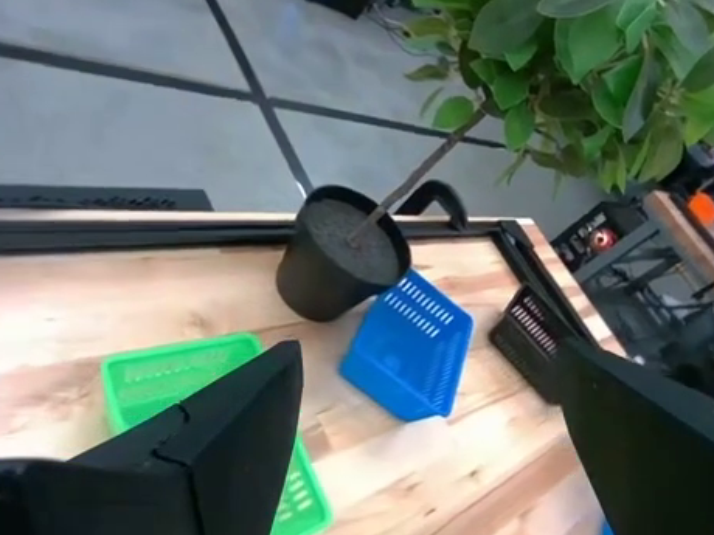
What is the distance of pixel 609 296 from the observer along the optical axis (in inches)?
110.35

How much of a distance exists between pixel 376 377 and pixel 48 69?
1.79 m

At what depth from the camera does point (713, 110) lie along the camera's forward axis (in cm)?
27.4

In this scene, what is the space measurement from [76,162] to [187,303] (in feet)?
4.41

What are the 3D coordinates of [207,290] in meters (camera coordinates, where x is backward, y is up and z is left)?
(-0.472, -0.022, 0.138)

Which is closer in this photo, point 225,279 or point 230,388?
point 230,388

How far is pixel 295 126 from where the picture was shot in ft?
7.73

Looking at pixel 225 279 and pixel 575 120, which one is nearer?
pixel 575 120

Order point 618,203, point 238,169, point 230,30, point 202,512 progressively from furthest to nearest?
1. point 618,203
2. point 230,30
3. point 238,169
4. point 202,512

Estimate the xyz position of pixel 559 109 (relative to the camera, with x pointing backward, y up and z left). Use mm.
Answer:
(-286, 92, -118)

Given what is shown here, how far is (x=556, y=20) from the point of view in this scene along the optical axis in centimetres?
24.2

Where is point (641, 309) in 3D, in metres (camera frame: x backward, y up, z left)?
(-2.917, -0.253, -1.711)

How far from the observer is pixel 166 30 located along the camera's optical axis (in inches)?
87.59

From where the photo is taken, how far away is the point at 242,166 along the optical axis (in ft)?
6.47

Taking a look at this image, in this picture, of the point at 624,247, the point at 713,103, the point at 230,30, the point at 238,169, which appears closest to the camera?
the point at 713,103

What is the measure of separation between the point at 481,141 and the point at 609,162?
10.559 feet

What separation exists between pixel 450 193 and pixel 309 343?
0.37 metres

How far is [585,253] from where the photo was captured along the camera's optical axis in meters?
2.72

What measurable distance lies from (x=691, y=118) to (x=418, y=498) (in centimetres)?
37.8

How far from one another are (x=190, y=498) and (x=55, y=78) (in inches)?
79.40

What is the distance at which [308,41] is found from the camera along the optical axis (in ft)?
9.73

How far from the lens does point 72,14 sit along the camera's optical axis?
1944 mm

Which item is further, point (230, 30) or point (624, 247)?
point (230, 30)
